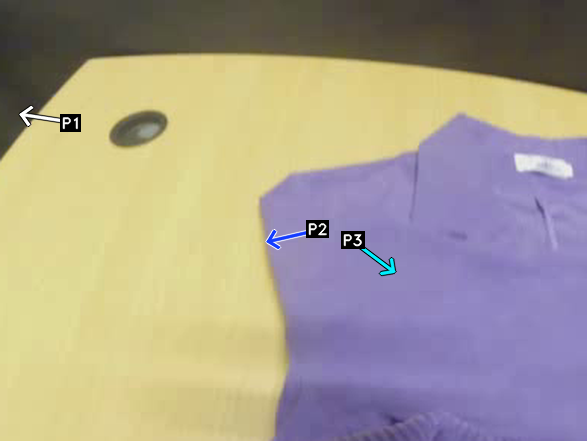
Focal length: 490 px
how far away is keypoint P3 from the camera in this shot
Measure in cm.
I'd estimate 30.3 centimeters.

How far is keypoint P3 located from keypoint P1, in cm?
It's about 69.0 centimeters.

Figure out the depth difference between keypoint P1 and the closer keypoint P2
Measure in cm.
Keypoint P1 sits 35.2 centimeters further back.

